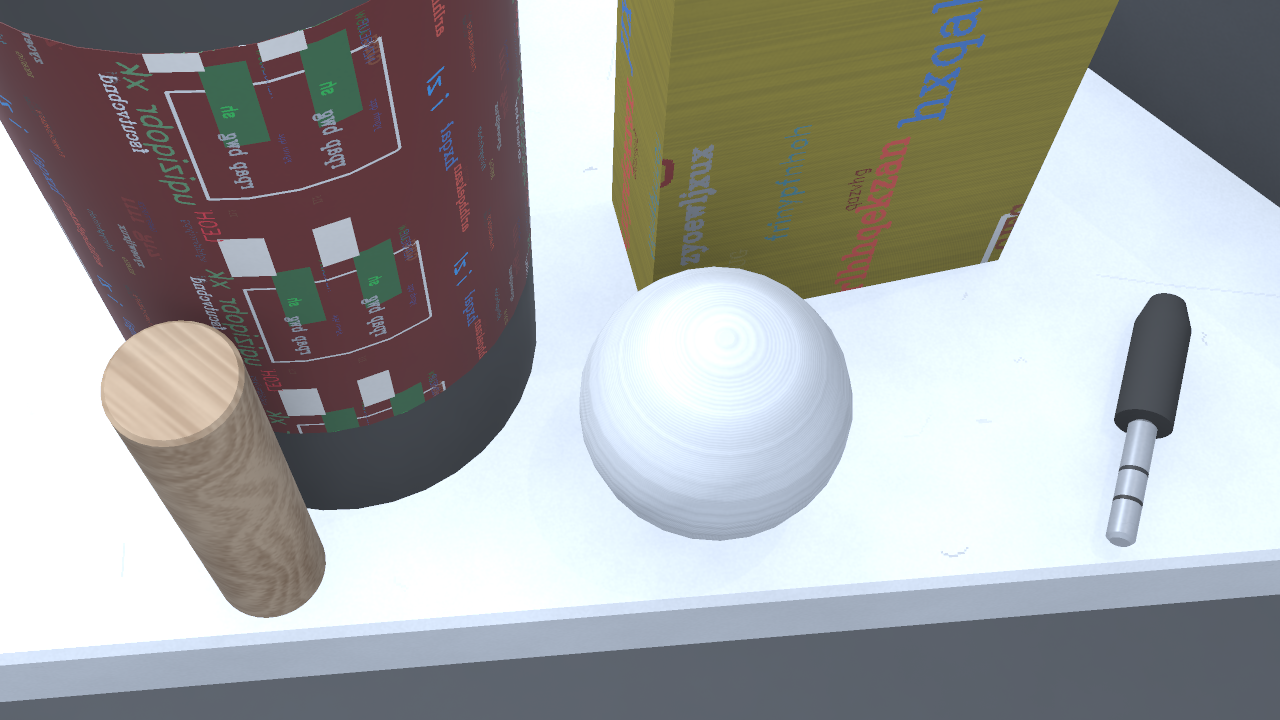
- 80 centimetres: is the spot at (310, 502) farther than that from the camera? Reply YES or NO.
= NO
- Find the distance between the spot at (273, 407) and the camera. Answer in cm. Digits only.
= 28.3
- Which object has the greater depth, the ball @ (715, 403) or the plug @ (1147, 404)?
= plug
